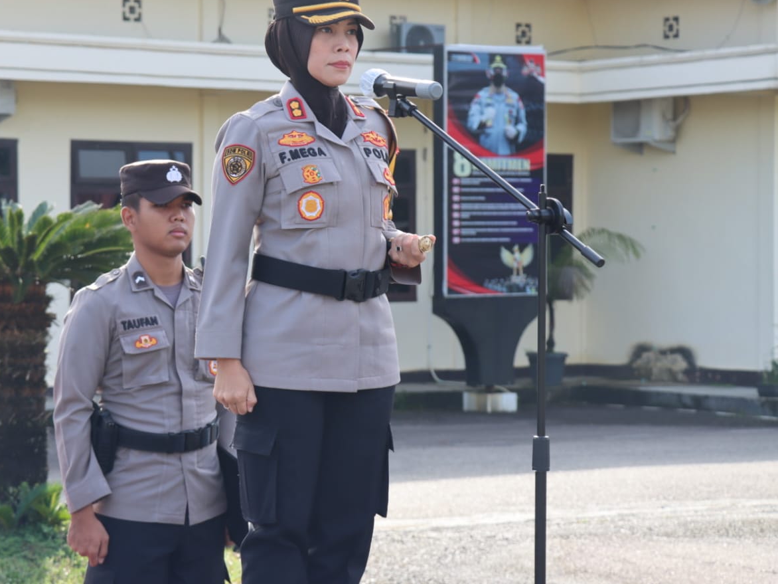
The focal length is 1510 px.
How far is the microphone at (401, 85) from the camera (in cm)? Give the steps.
Edge pixels: (359, 81), (443, 89)
Physical span parallel to the image plane ≈ 26.8 cm
Span in pixels = √((443 - 359)² + (89 - 81)²) = 84 px
Depth = focal length · physical span / span in pixels = 1510 · 26.8 / 84 = 481.8 cm
